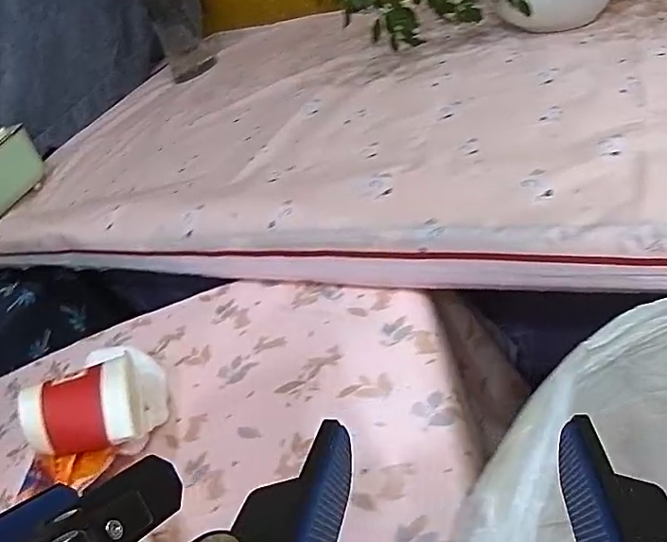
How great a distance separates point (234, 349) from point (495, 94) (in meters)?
0.338

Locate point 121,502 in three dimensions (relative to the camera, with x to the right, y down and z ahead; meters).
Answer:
(-0.058, 0.059, 0.140)

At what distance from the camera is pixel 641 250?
307mm

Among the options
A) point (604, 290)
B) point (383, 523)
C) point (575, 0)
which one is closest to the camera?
point (383, 523)

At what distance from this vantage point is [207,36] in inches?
48.75

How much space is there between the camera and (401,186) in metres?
0.448

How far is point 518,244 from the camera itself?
0.353 meters

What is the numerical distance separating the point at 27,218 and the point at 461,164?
2.209ft

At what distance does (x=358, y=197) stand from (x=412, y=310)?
108 millimetres

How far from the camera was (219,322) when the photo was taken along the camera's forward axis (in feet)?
1.552

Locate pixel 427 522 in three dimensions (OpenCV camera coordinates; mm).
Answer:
(42, 123, 267)

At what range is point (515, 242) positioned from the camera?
0.355 metres

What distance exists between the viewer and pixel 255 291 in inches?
19.14

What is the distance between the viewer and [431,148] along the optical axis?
1.610 ft

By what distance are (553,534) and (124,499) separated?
20.1cm

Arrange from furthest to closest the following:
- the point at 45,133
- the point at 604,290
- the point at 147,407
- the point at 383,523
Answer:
the point at 45,133
the point at 147,407
the point at 604,290
the point at 383,523

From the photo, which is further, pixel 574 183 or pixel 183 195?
pixel 183 195

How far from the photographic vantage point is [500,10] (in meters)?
0.628

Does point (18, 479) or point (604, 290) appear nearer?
point (604, 290)

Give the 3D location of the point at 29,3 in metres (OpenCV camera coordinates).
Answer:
(-0.635, -0.525, 0.976)

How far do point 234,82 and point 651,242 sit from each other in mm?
775

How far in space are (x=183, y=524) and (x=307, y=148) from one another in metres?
0.382

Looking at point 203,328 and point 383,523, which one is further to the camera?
point 203,328
